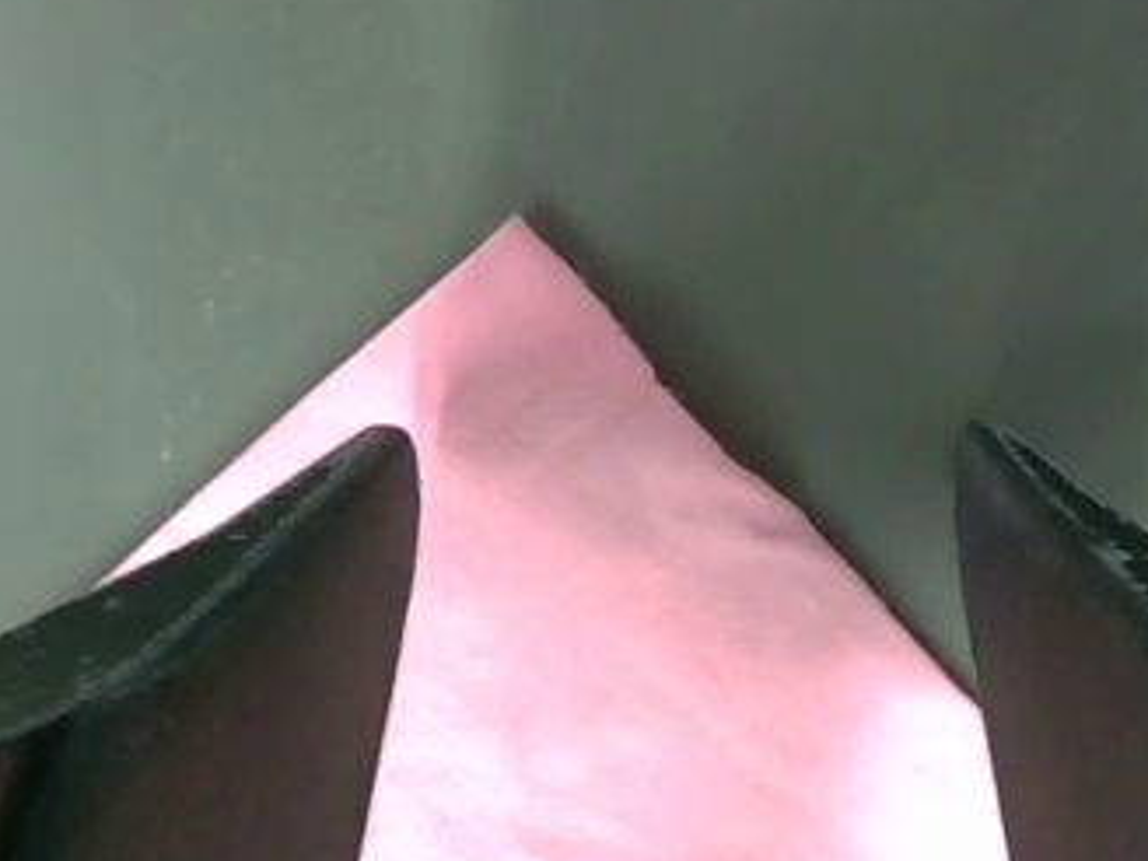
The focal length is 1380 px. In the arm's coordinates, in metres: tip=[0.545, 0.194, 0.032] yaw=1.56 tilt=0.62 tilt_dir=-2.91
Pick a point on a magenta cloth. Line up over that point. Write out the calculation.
Magenta cloth: at (684, 852)
Spot straight below the gripper: (692, 432)
Error right in the picture ~ -0.002 m
Error up in the picture ~ -0.059 m
Picture right, in the arm's axes = (cos(yaw), sin(yaw)) = (cos(1.56), sin(1.56)) = (0.011, 1.000)
Picture up, in the arm's axes = (-sin(yaw), cos(yaw)) = (-1.000, 0.011)
Move = error right * picture right + error up * picture up = -0.002 * (0.011, 1.000) + (-0.059) * (-1.000, 0.011) = (0.059, -0.003) m
Goal = tip + move = (0.545, 0.194) + (0.059, -0.003) = (0.604, 0.191) m
Length of the move = sqrt(0.059**2 + (-0.003)**2) = 0.059 m
Already lined up (within 0.02 m)? 0.059 >= 0.02, so no
